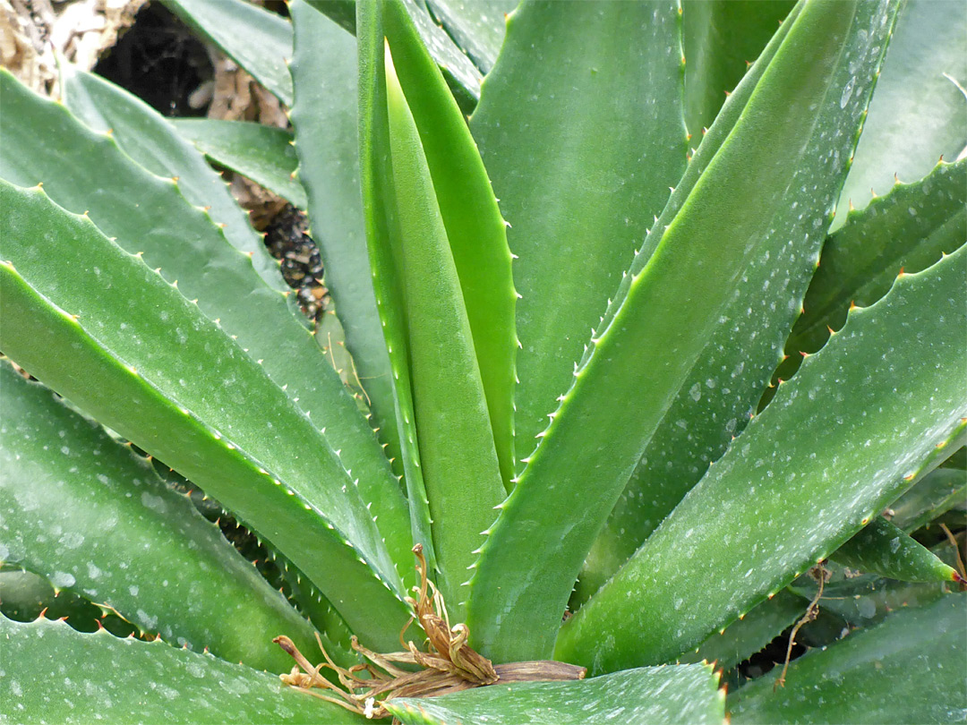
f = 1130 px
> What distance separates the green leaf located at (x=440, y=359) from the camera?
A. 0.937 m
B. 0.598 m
B
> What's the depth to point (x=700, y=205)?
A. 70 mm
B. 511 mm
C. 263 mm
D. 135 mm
B
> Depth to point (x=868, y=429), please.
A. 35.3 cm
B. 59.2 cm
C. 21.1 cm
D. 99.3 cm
B
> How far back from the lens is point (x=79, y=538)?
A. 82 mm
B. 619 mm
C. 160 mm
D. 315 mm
B
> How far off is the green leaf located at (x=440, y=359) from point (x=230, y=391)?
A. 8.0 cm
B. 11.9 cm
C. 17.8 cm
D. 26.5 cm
B
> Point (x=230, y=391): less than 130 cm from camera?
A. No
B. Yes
B
